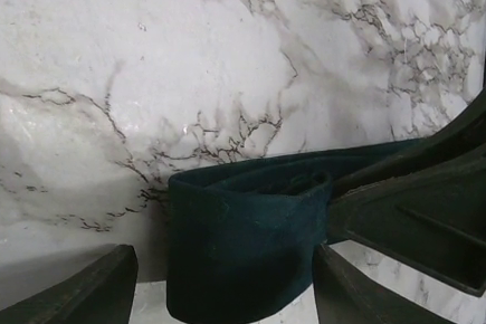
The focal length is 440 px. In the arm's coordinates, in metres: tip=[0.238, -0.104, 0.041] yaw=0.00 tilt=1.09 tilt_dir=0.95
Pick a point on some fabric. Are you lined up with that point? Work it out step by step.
Fabric: pixel (248, 219)
Where the gripper would land if it went straight down: (224, 255)
Error right in the picture ≈ 0.002 m
Error up in the picture ≈ 0.013 m
Picture right, in the arm's axes = (cos(yaw), sin(yaw)) = (cos(0.00), sin(0.00)) = (1.000, 0.000)
Picture up, in the arm's axes = (-sin(yaw), cos(yaw)) = (0.000, 1.000)
Move = error right × picture right + error up × picture up = 0.002 × (1.000, 0.000) + 0.013 × (0.000, 1.000) = (0.002, 0.013) m
Goal = tip + move = (0.238, -0.104) + (0.002, 0.013) = (0.240, -0.091) m
Distance to move = √(0.002² + 0.013²) = 0.013 m
Lined up (within 0.02 m)? 0.013 < 0.02, so yes
